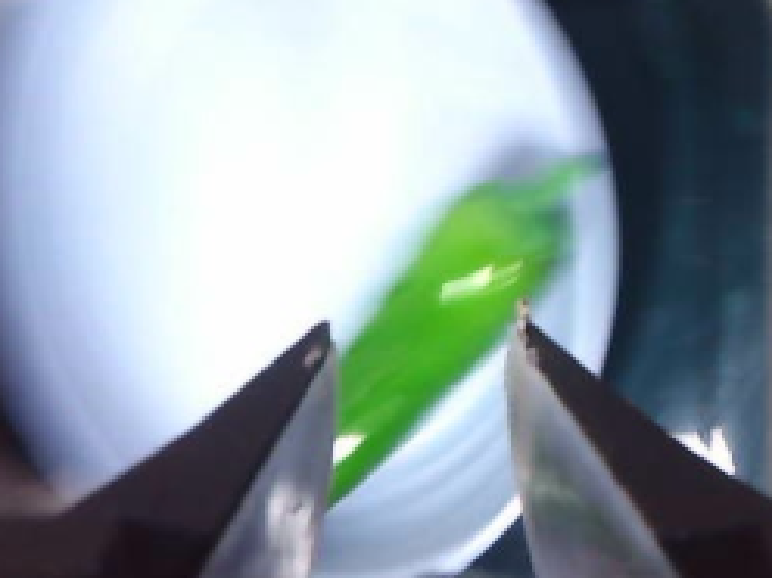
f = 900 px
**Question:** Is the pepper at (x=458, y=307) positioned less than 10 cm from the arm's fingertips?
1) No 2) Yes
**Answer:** 2) Yes

